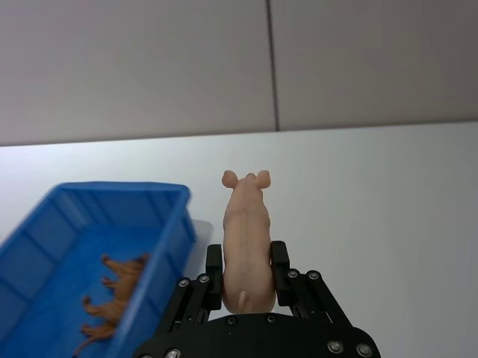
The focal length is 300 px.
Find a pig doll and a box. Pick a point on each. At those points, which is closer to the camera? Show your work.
Pig doll: at (246, 239), depth ≈ 16.1 cm
Box: at (45, 232), depth ≈ 33.4 cm
Depths: 16.1 < 33.4
Answer: pig doll
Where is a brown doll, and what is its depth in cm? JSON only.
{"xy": [116, 294], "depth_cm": 29.3}
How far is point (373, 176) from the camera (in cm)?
39.7
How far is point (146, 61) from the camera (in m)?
0.461
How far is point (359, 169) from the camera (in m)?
0.410
